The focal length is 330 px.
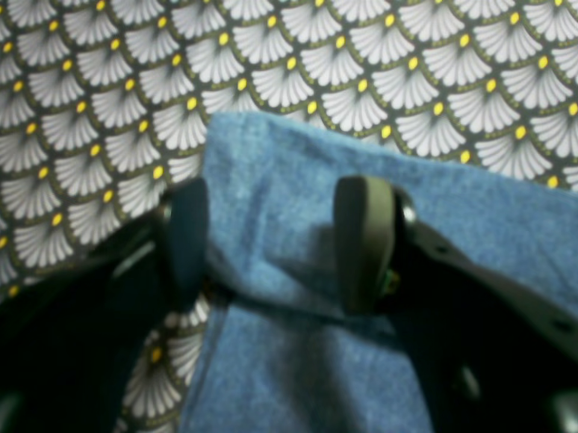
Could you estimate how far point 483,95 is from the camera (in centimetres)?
16.5

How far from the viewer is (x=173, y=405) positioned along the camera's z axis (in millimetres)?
142

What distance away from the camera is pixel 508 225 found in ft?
0.502

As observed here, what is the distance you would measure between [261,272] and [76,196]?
0.344 ft

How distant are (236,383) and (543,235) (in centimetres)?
15.3

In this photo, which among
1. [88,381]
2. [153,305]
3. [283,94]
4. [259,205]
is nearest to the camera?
[88,381]

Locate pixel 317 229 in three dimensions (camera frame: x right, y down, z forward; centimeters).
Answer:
(1.3, 0.6, 14.9)

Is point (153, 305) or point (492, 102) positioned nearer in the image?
point (153, 305)

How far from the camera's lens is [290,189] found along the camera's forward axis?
15.2 centimetres

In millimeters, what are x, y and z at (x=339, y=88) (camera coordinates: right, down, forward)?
(25, -66, 170)

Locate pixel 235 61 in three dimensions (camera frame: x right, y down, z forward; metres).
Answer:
(-0.029, -0.083, 0.175)

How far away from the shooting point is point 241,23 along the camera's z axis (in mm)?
179

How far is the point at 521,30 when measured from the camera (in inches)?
6.74

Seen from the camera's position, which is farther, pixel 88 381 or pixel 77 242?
pixel 77 242

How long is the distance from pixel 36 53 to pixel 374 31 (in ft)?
0.626

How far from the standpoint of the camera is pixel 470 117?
0.164 metres

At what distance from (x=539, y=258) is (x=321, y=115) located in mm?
119

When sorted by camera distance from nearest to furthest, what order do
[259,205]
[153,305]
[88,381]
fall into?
[88,381] < [153,305] < [259,205]

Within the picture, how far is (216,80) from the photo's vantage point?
0.173 metres

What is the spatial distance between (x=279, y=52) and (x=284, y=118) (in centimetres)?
4.4

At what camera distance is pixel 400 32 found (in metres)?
0.174

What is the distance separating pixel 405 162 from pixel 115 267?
0.132m
